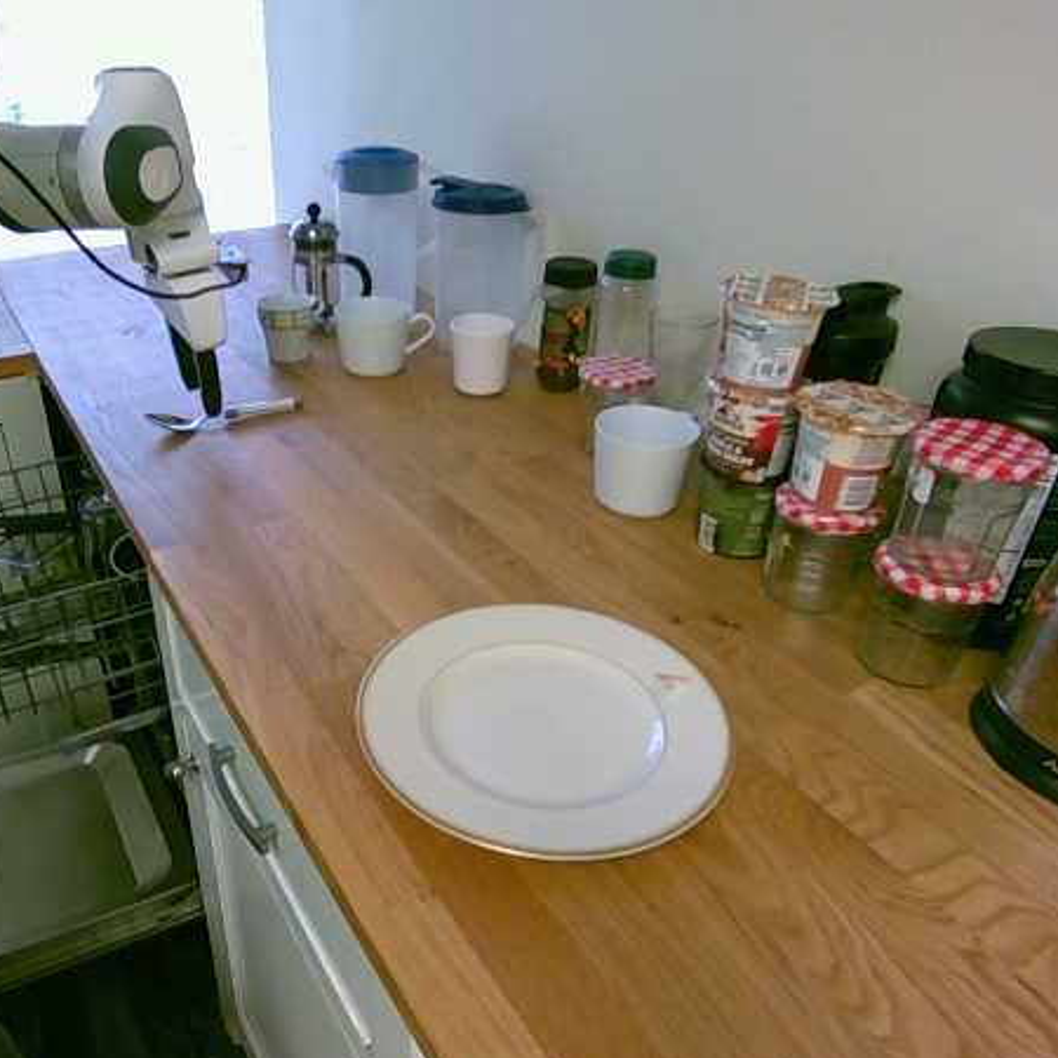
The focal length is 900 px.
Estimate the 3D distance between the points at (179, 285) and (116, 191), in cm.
11.7
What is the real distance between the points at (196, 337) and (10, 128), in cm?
24.1
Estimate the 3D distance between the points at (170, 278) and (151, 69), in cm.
18.6
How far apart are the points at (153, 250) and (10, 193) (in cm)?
13.5
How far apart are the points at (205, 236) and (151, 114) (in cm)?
11.8
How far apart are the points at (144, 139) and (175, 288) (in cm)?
13.7
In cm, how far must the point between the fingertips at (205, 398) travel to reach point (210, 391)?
6.0
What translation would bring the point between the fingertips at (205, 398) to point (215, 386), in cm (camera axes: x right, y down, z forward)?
2.3, -0.2, -5.9
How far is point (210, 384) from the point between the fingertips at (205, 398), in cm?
6.6
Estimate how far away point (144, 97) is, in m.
0.833
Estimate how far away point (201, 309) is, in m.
0.907
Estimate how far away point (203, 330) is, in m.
0.917
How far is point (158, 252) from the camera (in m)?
0.888
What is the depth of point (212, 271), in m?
0.908
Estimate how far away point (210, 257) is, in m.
0.896
